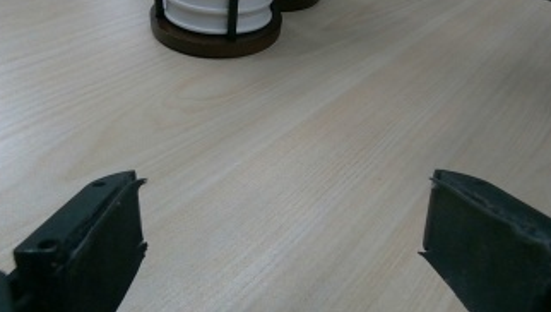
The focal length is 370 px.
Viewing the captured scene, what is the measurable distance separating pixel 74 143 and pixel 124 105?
0.132ft

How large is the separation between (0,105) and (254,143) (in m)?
0.152

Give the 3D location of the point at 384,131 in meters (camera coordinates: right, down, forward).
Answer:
(0.067, -0.015, 0.233)

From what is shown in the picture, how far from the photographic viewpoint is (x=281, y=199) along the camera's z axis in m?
0.184

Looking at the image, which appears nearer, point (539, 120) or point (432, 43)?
point (539, 120)

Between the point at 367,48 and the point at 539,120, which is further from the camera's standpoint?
the point at 367,48

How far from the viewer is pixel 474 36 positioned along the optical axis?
13.78 inches

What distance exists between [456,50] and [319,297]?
0.267m

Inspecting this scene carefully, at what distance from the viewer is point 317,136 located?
222 millimetres

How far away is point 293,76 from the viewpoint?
26.8 centimetres

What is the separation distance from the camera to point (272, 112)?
0.771 ft

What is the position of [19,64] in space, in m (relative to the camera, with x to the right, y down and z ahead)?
(-0.173, -0.062, 0.242)

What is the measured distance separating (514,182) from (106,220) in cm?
21.8

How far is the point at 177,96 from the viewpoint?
0.235 metres

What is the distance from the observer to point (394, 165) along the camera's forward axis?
212 mm

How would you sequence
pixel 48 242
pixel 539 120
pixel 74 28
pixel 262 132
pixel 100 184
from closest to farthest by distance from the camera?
pixel 48 242
pixel 100 184
pixel 262 132
pixel 539 120
pixel 74 28

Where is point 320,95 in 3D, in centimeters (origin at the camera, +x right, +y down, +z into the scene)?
(3.0, -4.1, 25.5)

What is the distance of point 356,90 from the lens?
264 millimetres

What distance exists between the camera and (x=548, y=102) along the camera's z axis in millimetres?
281

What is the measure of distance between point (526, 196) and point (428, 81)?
0.111 m

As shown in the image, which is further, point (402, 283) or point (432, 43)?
point (432, 43)

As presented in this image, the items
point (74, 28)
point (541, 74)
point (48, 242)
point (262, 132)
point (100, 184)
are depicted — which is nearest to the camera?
point (48, 242)

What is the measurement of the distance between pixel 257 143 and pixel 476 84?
0.603 feet
